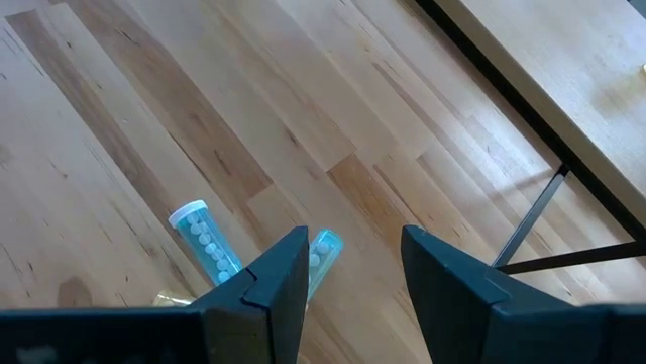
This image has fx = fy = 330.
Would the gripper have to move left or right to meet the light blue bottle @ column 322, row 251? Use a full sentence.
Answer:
With respect to the fingers, the light blue bottle @ column 322, row 251 is located on the left.
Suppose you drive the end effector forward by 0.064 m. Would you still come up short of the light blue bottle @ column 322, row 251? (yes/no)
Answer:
Yes.
